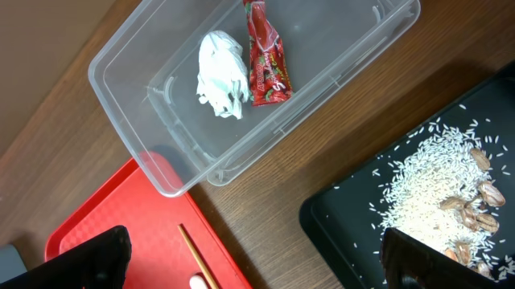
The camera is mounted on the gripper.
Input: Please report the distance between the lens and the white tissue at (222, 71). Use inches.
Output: 12.6 inches, roughly.
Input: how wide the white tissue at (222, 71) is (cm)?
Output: My estimate is 6.2 centimetres.
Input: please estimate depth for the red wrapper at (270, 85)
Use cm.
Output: Its depth is about 31.1 centimetres.
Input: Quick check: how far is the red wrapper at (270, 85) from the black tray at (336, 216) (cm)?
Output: Approximately 17.3 centimetres.
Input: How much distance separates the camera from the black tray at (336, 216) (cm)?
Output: It's about 30.5 centimetres away.
